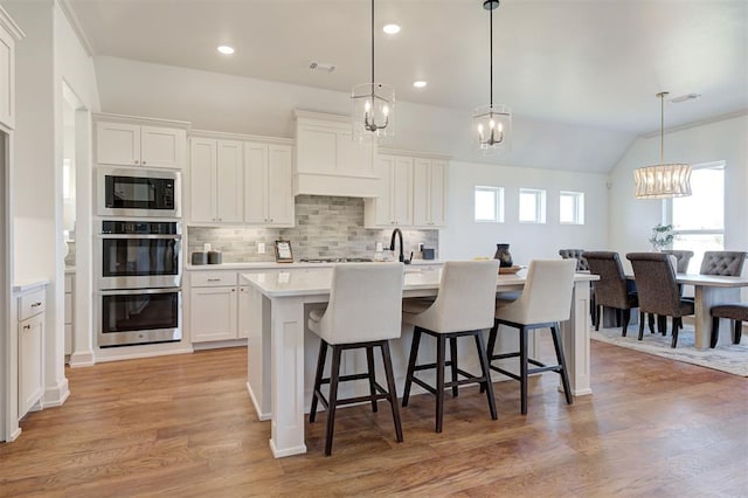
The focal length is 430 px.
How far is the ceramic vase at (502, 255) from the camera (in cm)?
343.6
